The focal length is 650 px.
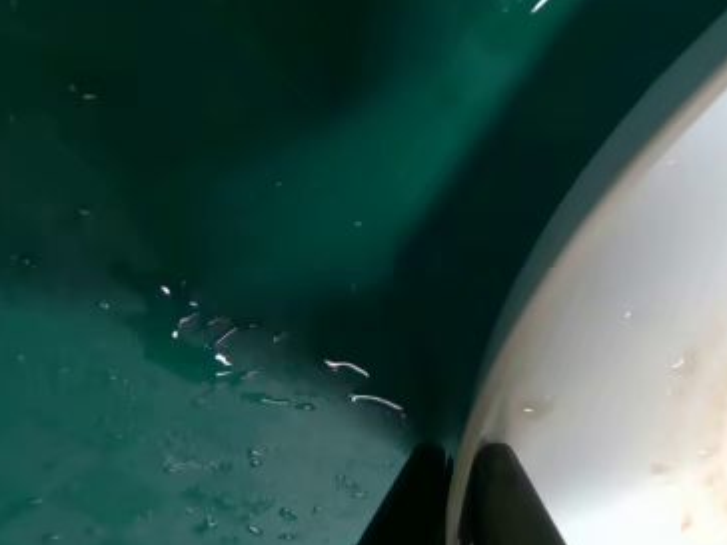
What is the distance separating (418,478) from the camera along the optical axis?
0.264 ft

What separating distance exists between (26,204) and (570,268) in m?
0.061

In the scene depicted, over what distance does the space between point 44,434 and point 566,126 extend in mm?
78

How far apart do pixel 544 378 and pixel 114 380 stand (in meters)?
0.056

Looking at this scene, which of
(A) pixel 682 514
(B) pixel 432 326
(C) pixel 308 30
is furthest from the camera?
(A) pixel 682 514

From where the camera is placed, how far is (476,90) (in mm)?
65

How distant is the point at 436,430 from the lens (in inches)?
3.80

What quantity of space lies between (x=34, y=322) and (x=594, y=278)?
0.221 ft

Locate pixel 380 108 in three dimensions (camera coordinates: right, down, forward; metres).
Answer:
(0.002, -0.017, 0.067)

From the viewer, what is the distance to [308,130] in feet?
0.224

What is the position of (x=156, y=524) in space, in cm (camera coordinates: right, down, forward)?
(-3.1, 3.9, 10.7)

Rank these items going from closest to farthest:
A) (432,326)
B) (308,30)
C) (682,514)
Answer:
(308,30) < (432,326) < (682,514)

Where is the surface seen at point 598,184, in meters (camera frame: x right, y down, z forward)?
(0.027, -0.010, 0.072)

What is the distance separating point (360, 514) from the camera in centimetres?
10.8

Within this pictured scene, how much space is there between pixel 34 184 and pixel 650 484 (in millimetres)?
96

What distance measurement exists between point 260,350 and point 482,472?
0.032 meters

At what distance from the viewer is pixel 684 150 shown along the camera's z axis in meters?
0.069

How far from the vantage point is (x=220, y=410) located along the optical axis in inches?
3.63

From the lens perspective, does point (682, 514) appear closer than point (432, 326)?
No

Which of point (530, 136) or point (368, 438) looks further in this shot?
point (368, 438)

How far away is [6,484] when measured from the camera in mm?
99

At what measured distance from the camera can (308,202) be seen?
7.3 cm

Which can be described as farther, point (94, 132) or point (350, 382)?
point (350, 382)
